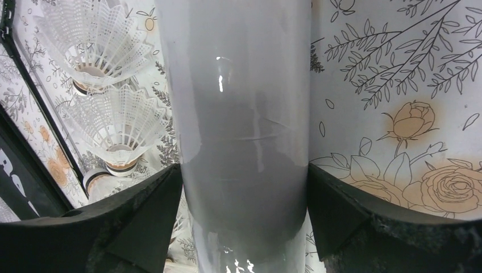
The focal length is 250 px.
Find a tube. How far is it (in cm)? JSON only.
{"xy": [235, 41], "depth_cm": 9.2}
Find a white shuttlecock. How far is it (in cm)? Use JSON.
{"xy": [92, 39], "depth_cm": 20.5}
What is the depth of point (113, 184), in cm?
23.3
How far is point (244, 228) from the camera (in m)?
0.116
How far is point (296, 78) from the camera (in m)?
0.107
